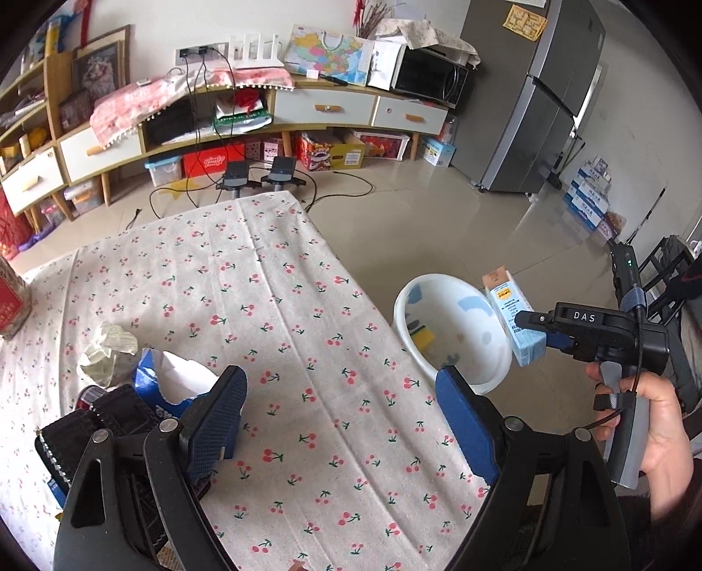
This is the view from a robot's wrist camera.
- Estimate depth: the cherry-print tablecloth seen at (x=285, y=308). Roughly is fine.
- approximately 29 centimeters
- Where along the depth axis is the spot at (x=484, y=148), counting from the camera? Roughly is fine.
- approximately 124 centimeters
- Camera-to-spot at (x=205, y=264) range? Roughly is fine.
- approximately 31 centimeters
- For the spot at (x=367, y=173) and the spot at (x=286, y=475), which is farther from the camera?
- the spot at (x=367, y=173)
